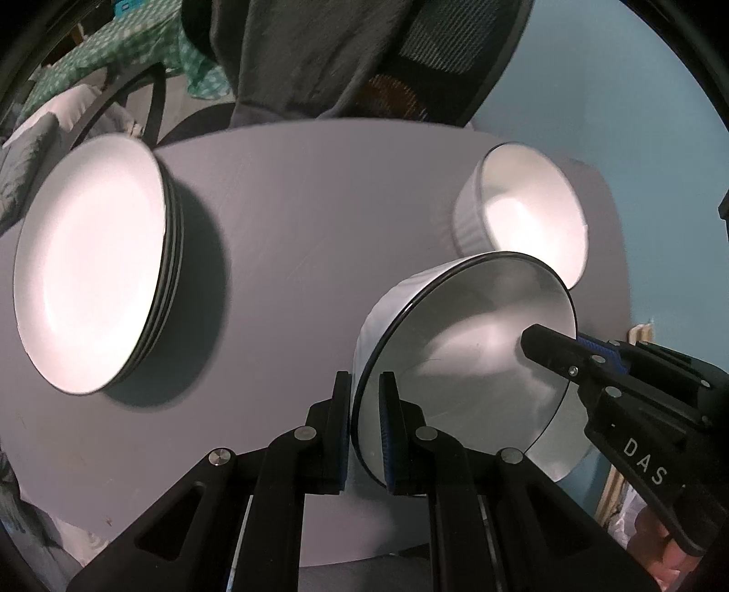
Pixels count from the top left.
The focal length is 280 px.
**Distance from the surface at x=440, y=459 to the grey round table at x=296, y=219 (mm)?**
They're about 160 millimeters apart.

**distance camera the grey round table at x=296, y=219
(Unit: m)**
It's roughly 0.173 meters from the lens.

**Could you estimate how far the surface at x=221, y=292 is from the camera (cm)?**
Maybe 16.3 centimeters.

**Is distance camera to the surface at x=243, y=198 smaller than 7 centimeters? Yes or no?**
No

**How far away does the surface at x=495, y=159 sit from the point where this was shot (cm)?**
14.9 centimeters from the camera.

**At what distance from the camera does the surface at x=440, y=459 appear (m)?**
Looks like 0.063 meters.

